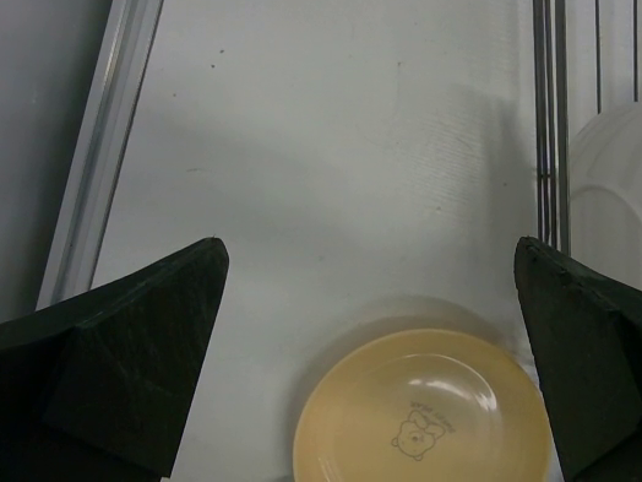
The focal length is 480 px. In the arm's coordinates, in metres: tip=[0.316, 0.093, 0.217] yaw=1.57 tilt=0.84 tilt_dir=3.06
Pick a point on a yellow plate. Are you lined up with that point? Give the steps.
Yellow plate: at (424, 405)
Spot straight below the gripper: (354, 201)
Gap right in the picture: about 0.053 m
Gap up in the picture: about -0.164 m
Picture right, in the arm's axes = (cos(yaw), sin(yaw)) = (cos(1.57), sin(1.57)) = (0.001, 1.000)
Picture up, in the arm's axes = (-sin(yaw), cos(yaw)) = (-1.000, 0.001)
Move = gap right * picture right + gap up * picture up = 0.053 * (0.001, 1.000) + (-0.164) * (-1.000, 0.001) = (0.164, 0.053) m
New position = tip + move = (0.316, 0.093) + (0.164, 0.053) = (0.480, 0.146) m
Length of the move = sqrt(0.164^2 + 0.053^2) = 0.172 m
Lined up (within 0.02 m)? 0.172 >= 0.02, so no
